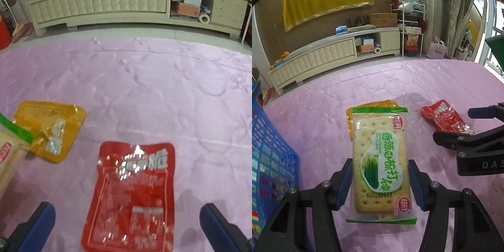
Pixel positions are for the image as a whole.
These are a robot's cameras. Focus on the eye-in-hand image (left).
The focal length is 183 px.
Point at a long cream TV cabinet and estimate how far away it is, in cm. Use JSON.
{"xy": [126, 7], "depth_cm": 99.8}
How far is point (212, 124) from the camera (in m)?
0.166
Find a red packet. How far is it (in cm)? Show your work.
Position in the image: (132, 204)
Edge pixels: (91, 199), (174, 202)
Apparent size = sqrt((174 - 91)^2 + (202 - 199)^2) = 83 px
Real size: about 6.2 cm
Distance = focal length * real size / apparent size = 183 * 6.2 / 83 = 13.7 cm
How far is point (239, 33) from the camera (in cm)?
97.6
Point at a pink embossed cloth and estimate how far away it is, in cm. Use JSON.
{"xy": [186, 93], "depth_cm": 18.7}
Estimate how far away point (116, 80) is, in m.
0.203
